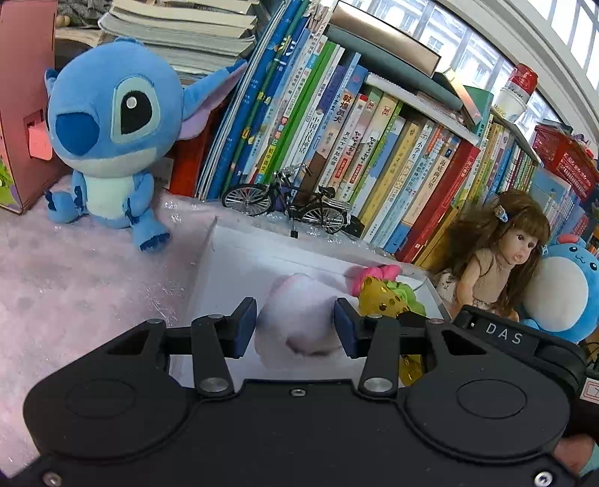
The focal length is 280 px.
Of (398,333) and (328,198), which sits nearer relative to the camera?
(398,333)

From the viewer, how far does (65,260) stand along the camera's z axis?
7.52 inches

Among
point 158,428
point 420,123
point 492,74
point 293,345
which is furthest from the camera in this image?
point 492,74

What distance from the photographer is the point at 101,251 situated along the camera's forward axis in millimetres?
221

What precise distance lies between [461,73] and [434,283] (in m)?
0.53

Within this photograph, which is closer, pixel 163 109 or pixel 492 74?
pixel 163 109

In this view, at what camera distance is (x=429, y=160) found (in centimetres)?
39.1

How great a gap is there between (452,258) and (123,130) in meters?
0.47

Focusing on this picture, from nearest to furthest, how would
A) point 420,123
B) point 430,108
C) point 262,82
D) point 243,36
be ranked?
point 243,36, point 262,82, point 430,108, point 420,123

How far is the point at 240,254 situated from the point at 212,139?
0.15 m

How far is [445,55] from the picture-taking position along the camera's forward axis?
1.662 feet

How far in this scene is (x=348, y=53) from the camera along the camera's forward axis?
297 mm

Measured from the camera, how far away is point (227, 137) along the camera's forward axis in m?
0.33

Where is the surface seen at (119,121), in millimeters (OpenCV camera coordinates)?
(-134, -87, 167)

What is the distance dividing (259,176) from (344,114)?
5.66 inches

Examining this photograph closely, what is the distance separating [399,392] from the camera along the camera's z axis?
55 millimetres

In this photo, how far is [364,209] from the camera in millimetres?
448

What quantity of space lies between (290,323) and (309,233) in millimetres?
270

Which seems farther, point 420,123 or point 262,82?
point 420,123

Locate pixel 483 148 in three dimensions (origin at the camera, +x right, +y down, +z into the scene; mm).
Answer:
(335, -159, 406)

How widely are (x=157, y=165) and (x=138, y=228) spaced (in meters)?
0.11

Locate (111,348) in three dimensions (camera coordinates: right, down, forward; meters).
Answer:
(-0.057, 0.035, 0.067)

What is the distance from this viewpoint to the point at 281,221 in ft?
1.27
